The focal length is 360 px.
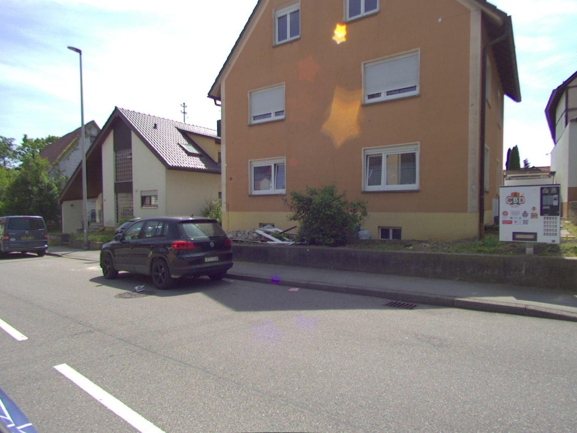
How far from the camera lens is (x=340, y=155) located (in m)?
12.5

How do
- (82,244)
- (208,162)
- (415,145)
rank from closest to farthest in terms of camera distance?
1. (415,145)
2. (82,244)
3. (208,162)

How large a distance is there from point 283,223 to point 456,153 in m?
6.40

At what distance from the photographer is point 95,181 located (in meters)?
27.3

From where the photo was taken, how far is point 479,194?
33.5ft

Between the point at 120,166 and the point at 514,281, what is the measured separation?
904 inches

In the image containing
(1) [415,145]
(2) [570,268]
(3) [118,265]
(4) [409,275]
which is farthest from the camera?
(1) [415,145]

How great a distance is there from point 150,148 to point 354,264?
1592 cm

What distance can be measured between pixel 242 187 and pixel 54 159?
29297 millimetres

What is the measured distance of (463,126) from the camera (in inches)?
406

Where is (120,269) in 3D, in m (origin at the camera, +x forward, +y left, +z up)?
(9.03, 4.26, -1.29)

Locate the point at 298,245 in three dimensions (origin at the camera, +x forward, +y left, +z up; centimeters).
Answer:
(1123, -29, -89)

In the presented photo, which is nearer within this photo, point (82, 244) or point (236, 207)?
point (236, 207)

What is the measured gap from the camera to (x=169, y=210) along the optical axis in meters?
20.6

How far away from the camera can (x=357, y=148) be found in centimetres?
1215

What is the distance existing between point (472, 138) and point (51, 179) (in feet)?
115

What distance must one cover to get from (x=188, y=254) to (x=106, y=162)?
19.8 meters

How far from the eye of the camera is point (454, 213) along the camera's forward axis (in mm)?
10564

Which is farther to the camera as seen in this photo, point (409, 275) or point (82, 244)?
point (82, 244)

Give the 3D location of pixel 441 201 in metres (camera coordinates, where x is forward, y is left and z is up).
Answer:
(10.76, -4.52, 0.43)

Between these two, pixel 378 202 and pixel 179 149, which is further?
pixel 179 149

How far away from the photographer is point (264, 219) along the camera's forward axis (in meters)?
14.5

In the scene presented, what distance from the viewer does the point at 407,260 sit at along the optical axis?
319 inches
